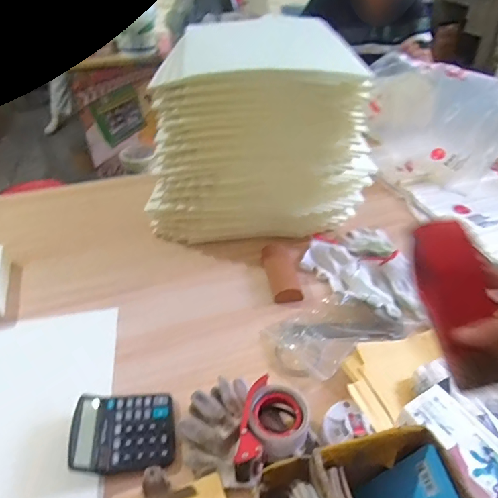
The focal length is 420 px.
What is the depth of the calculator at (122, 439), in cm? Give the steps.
Edge pixels: (69, 434), (175, 434)
Physical size: about 15.8 cm
Size in pixels = 175 - 69 = 106 px
Distance = focal length * physical size / size in pixels = 420 * 15.8 / 106 = 62.6 cm
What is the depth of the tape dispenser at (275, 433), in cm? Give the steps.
Edge pixels: (266, 374), (248, 481)
Physical size: about 15.5 cm
Size in pixels = sqrt((266 - 248)^2 + (481 - 374)^2) = 109 px
Distance = focal length * physical size / size in pixels = 420 * 15.5 / 109 = 59.7 cm
